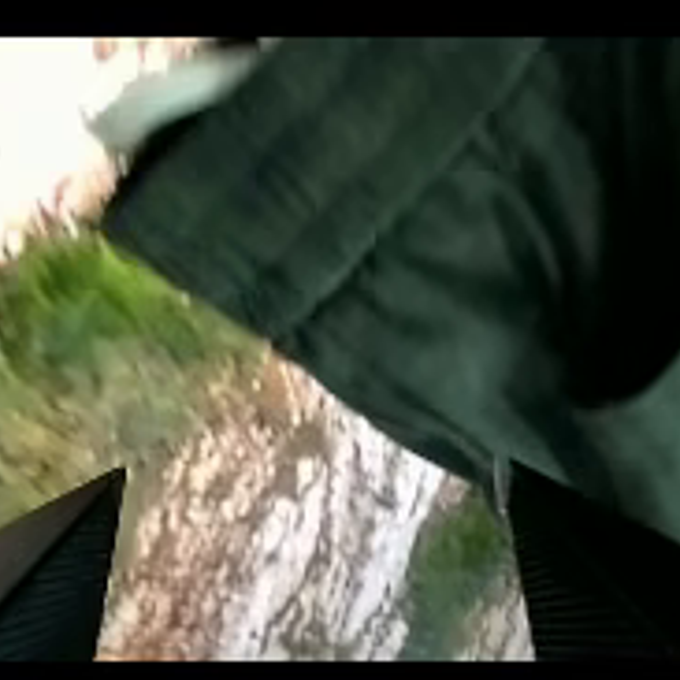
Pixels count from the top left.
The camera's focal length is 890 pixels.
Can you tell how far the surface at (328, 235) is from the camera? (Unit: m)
It's 0.260 m away.
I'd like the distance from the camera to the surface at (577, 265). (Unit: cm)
Depth: 28.8 cm.
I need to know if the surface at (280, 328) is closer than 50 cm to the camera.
Yes
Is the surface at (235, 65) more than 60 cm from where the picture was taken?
No
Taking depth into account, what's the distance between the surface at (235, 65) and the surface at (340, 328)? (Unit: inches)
It comes to 3.2 in.
